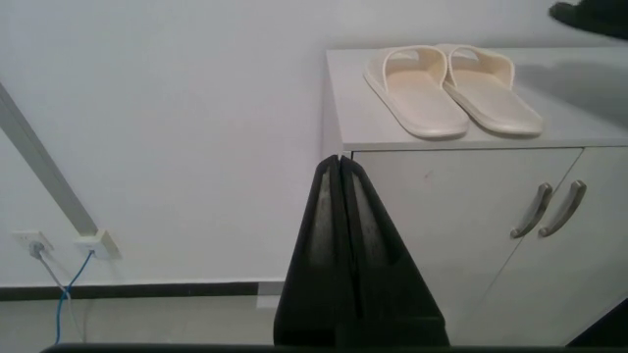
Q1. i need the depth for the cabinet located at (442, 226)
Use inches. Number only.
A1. 17.3

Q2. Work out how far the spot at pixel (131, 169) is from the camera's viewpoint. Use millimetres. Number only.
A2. 722

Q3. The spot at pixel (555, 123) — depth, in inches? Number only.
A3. 15.2

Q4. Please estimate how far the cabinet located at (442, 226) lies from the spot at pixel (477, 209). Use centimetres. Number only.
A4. 5.0

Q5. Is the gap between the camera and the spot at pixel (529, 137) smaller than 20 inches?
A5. Yes.

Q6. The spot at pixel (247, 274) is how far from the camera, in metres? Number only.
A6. 0.993

